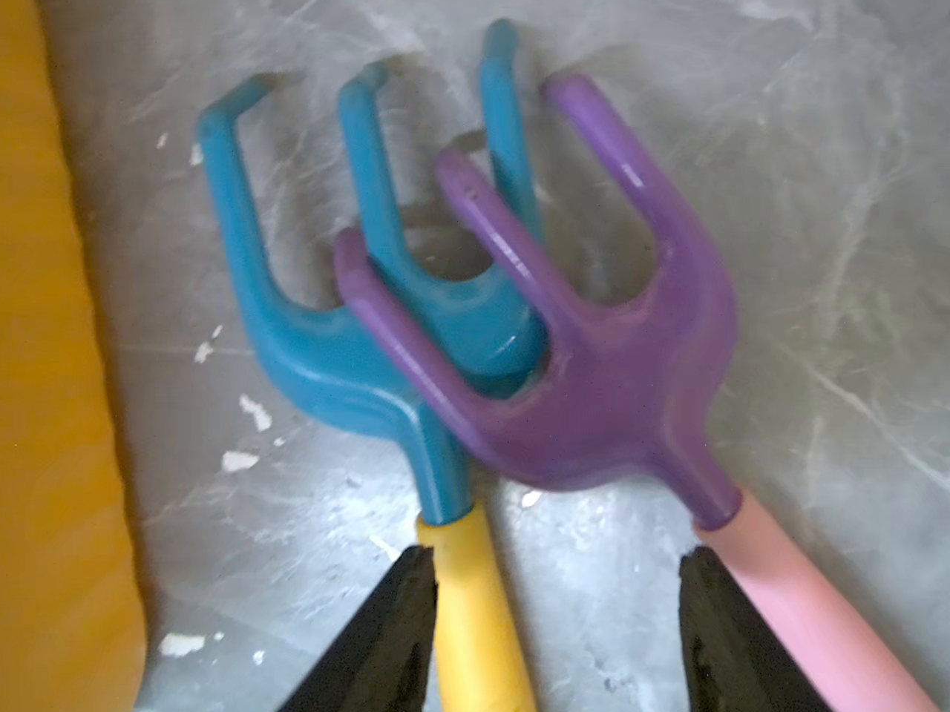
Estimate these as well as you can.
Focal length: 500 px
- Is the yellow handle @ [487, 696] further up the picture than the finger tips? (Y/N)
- N
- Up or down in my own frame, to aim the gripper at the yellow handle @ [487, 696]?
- down
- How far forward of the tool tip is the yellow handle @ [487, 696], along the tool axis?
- 0.2 inches
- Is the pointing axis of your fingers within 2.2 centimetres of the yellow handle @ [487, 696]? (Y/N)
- N
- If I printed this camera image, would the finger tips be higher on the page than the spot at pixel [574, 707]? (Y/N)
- Y
